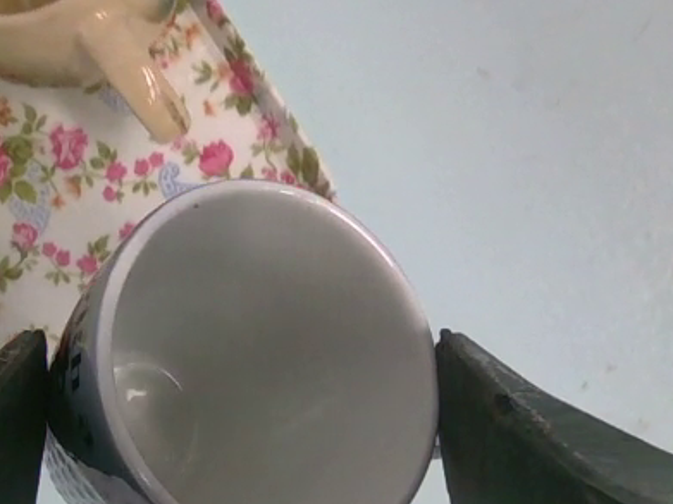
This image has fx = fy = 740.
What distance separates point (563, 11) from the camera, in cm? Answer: Maybe 32.6 cm.
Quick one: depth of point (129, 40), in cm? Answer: The camera is 24.6 cm from point (129, 40).
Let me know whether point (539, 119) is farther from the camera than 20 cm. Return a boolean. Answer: True
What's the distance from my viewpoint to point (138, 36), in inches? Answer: Point (138, 36) sits about 10.0 in away.
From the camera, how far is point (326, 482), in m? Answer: 0.139 m from the camera.
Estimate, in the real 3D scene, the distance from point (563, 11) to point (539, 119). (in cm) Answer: That's roughly 4.7 cm.
